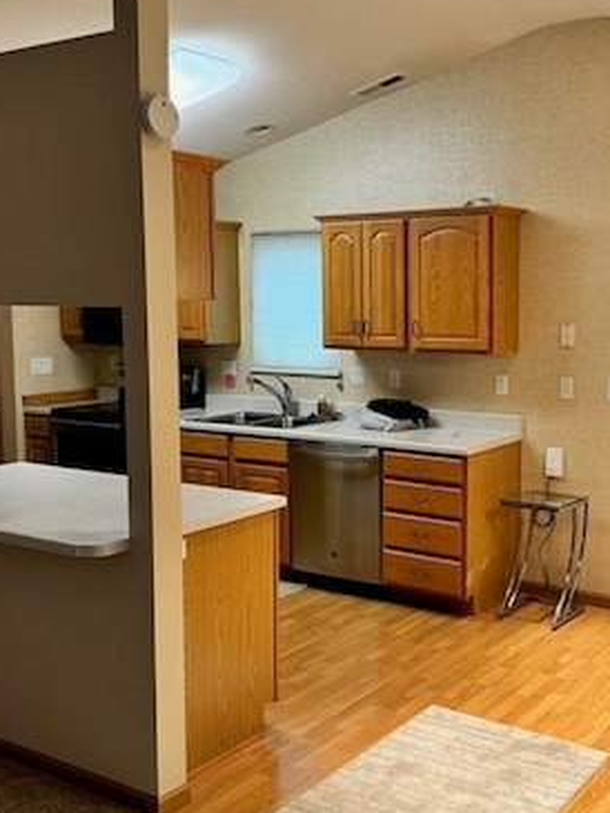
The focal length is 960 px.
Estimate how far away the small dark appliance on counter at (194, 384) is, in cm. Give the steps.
Edge pixels: (192, 364), (192, 409)
Actual size ~ 29.6 cm
Apparent size = 409 - 364 = 45 px
Distance from the camera = focal length * actual size / apparent size = 960 * 29.6 / 45 = 631.5 cm
